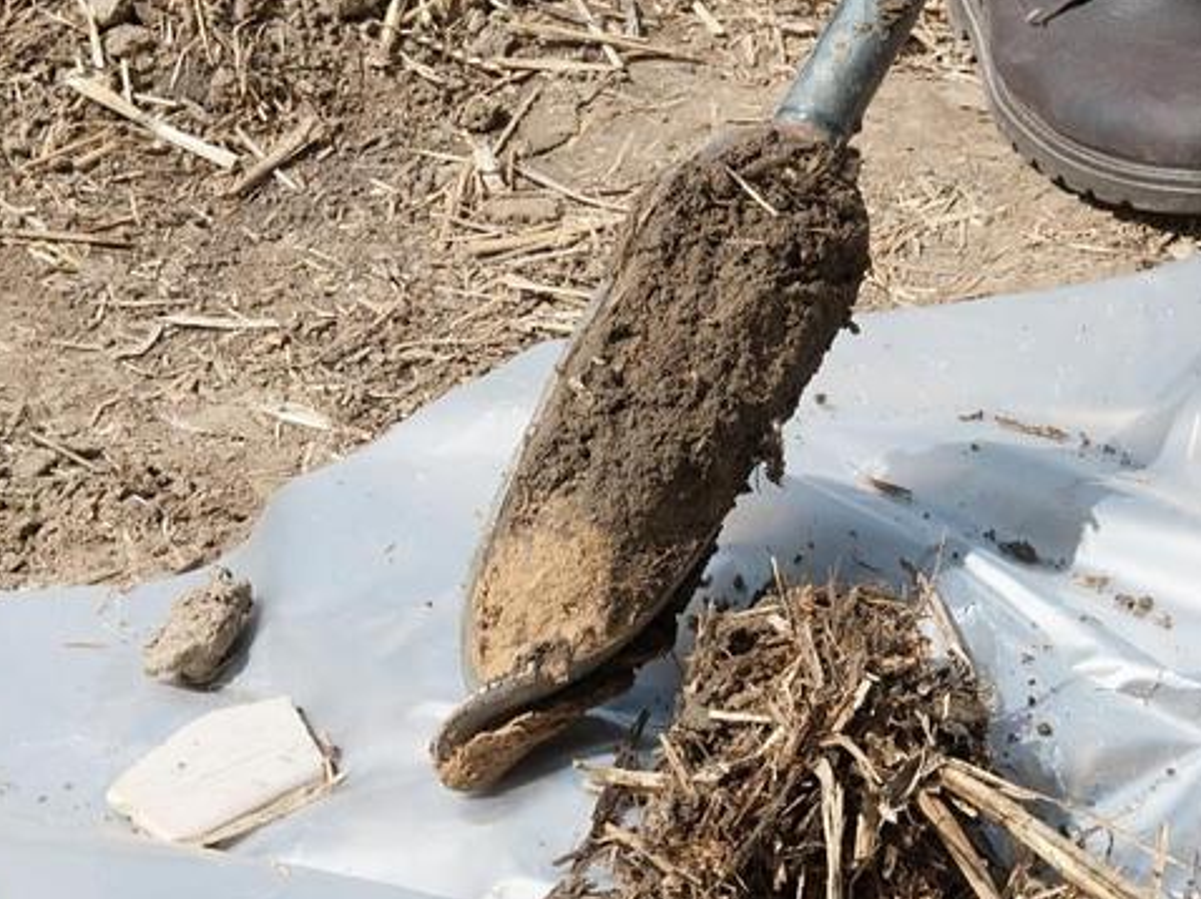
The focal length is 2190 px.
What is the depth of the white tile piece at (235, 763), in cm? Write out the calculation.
Endpoints: (113, 812), (304, 714)
True size ≈ 19.0 cm
Size in the image = √((304 − 113)² + (812 − 714)²) = 215 px
Depth = focal length × true size / size in the image = 2190 × 19.0 / 215 = 193.5 cm
